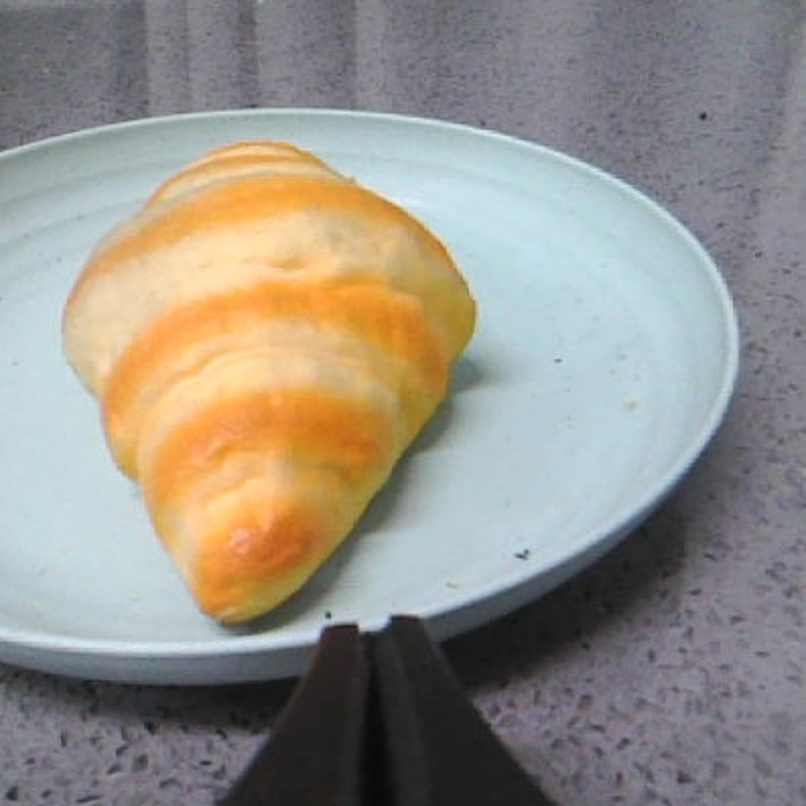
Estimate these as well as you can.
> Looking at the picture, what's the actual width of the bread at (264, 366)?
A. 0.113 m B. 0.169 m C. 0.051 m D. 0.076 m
D
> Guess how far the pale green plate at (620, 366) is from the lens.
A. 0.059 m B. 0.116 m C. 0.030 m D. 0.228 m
D
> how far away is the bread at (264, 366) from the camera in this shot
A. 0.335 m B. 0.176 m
B
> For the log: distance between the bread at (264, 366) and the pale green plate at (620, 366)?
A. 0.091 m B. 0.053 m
A
